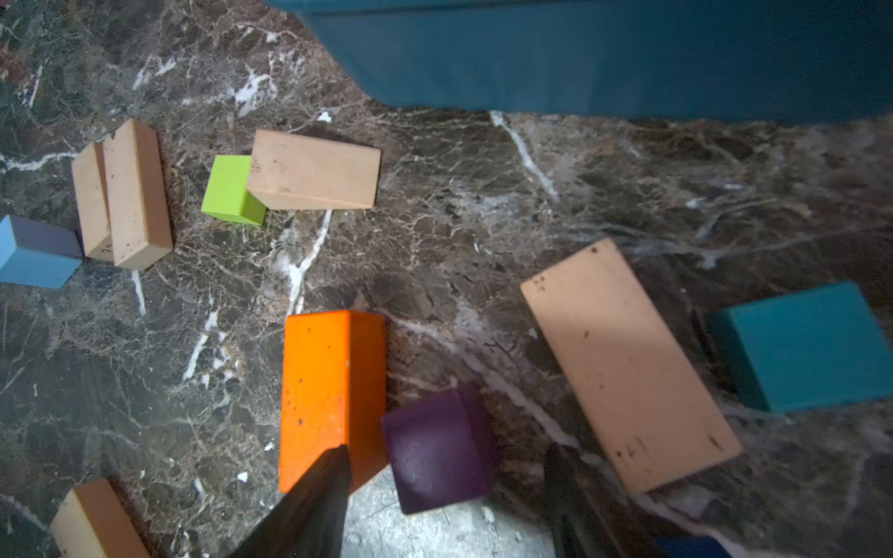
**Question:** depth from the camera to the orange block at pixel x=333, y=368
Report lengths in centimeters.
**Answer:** 11.2

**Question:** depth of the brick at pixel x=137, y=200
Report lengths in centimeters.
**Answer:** 18.4

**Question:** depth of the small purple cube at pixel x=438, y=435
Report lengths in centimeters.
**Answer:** 9.8

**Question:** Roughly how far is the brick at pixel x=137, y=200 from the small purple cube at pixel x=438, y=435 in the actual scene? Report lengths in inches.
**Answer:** 8.6

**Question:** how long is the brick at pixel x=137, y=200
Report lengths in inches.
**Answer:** 3.6

